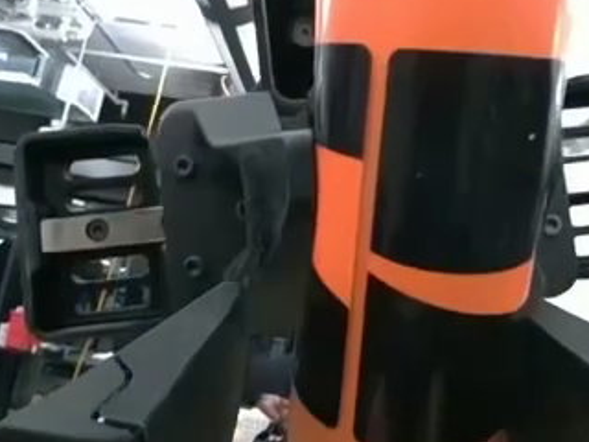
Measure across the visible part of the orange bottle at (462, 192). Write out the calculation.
Physical size ≈ 3.1 cm
Opposite edges: (320, 184), (544, 198)
Size in pixels = √((544 − 320)² + (198 − 184)²) = 224 px
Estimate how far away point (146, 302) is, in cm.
17.2
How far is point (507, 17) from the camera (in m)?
0.072
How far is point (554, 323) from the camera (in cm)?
8.5
